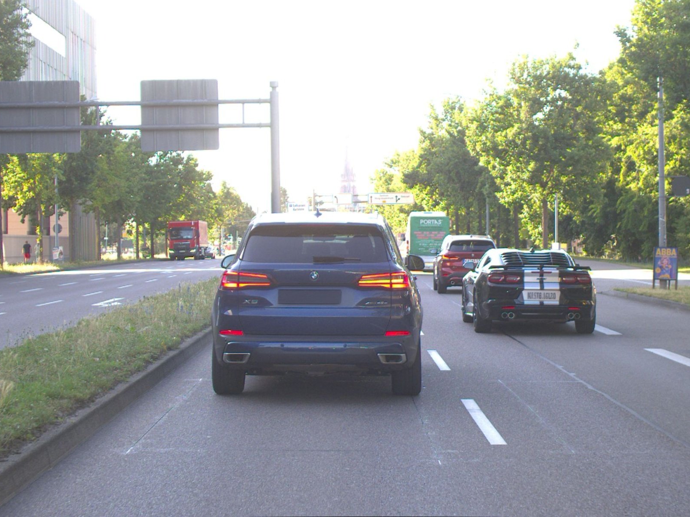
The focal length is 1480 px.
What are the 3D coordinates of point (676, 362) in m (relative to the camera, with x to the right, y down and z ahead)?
(4.11, 1.28, 18.26)

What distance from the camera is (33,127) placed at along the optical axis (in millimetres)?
61742

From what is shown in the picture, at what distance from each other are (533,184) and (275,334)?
5388cm

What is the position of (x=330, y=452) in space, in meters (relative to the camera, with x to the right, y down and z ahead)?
(-0.10, 1.37, 10.52)

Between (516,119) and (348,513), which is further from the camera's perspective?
(516,119)

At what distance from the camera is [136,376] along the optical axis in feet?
44.9

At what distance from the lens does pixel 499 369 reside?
17.2m

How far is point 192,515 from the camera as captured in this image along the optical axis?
27.0 ft

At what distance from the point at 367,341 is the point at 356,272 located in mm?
605

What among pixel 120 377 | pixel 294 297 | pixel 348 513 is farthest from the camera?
pixel 120 377

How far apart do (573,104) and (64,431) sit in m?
54.6

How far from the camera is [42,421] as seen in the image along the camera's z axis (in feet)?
33.0

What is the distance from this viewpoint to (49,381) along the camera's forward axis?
1292cm

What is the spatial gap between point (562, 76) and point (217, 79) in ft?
48.6

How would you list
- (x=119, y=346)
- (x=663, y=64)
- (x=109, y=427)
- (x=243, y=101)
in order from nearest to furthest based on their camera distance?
(x=109, y=427)
(x=119, y=346)
(x=663, y=64)
(x=243, y=101)

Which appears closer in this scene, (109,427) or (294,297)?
(109,427)

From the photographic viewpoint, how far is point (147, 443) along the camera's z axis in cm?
1081

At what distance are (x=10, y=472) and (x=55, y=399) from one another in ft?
8.64

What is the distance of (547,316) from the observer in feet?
72.1

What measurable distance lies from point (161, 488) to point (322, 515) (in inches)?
49.1

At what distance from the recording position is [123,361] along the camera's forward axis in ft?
49.6

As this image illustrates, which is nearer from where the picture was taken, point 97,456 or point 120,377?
point 97,456

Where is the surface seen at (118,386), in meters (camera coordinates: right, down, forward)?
(-1.94, 1.09, 12.66)
